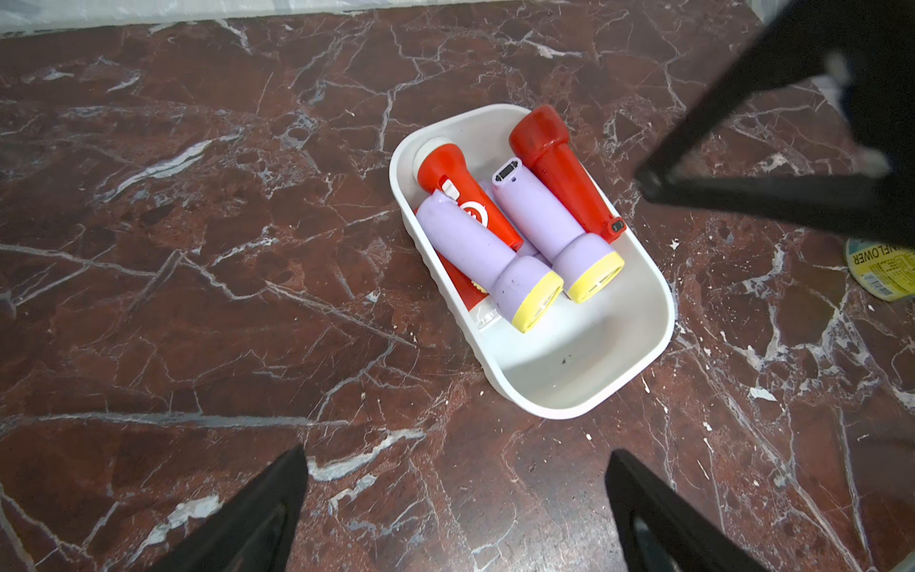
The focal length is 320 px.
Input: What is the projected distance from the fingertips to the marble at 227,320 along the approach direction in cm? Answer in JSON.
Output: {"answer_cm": 16.0}
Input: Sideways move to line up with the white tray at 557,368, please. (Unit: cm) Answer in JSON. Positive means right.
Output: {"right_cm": 9.2}
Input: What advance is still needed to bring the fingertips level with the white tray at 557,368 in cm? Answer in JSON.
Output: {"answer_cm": 16.3}
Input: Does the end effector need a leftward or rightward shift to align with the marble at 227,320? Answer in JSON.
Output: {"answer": "left"}
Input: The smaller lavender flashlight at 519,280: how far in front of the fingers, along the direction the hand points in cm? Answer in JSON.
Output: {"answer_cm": 12.8}
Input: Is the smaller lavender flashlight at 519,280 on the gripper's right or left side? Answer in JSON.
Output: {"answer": "right"}
